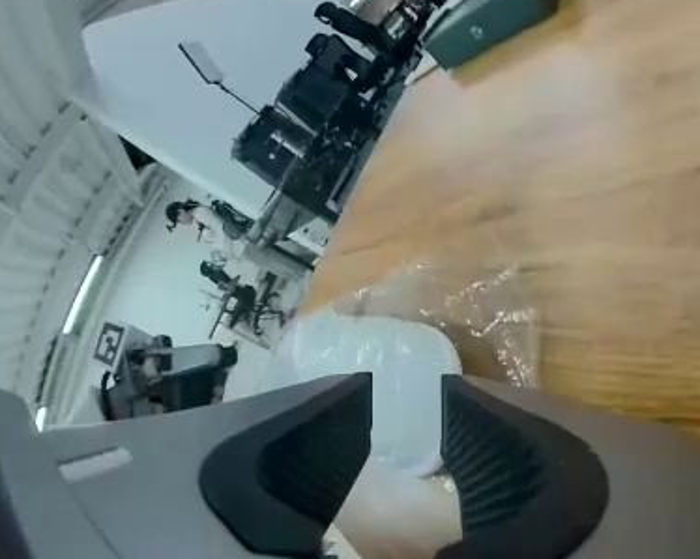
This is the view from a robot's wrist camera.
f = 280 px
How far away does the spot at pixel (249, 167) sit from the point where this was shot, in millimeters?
Approx. 2265 millimeters
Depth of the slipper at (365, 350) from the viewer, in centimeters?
Approx. 21.8 centimeters
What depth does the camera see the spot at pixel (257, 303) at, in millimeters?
Approx. 3968 millimeters
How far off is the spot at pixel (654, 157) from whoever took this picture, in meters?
Approx. 0.090 meters
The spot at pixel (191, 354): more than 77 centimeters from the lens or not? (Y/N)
N
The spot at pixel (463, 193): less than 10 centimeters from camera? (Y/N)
N
